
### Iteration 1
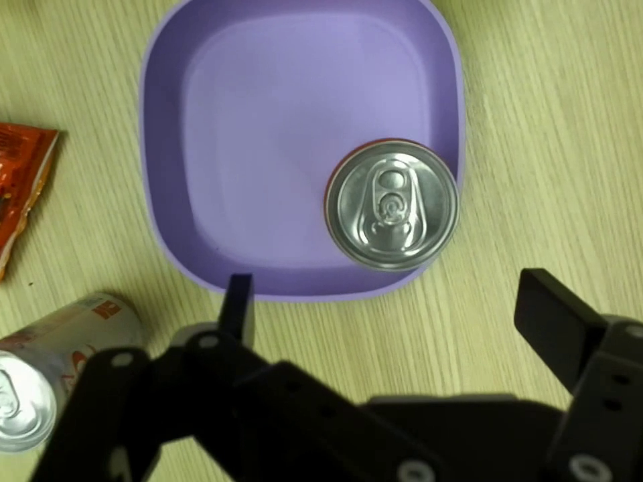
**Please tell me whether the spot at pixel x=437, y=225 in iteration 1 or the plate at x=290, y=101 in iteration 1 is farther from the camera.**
The plate at x=290, y=101 in iteration 1.


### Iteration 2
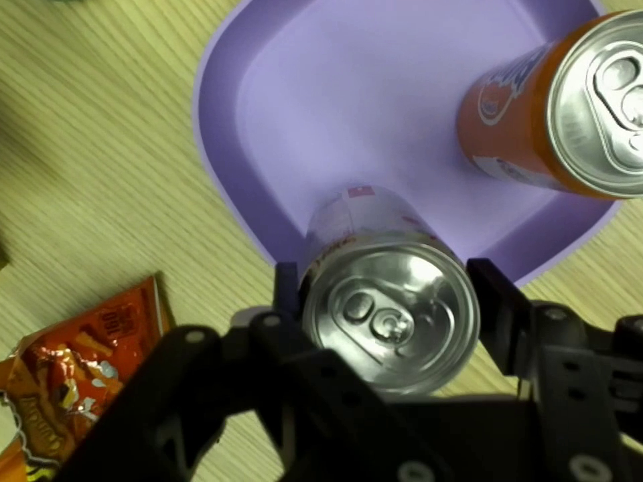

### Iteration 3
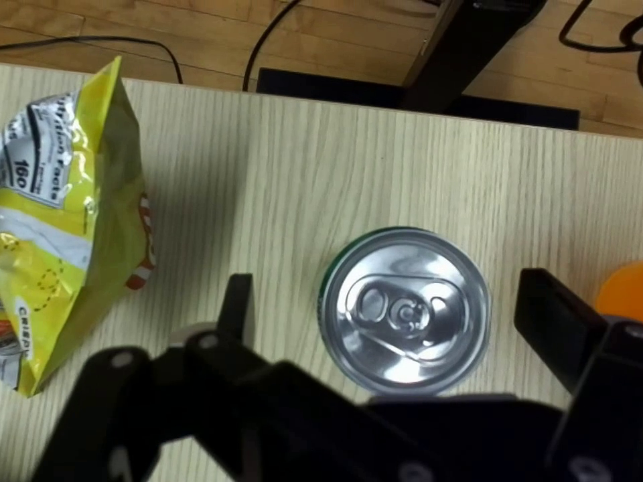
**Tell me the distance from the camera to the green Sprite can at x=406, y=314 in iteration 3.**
6.1 inches.

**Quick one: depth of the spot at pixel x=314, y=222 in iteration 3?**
10.4 inches.

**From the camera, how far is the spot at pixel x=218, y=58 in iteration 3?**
41.8 inches.

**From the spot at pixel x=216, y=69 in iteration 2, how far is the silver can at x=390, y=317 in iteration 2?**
6.1 inches.

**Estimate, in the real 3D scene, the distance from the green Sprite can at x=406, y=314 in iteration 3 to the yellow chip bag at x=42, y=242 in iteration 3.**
5.4 inches.

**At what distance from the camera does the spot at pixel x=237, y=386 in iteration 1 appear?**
3.7 inches.

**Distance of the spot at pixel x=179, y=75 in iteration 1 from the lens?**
11.8 inches.

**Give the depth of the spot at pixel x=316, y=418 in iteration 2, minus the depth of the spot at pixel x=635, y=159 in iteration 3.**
-7.5 inches.

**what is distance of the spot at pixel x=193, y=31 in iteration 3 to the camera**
41.7 inches.

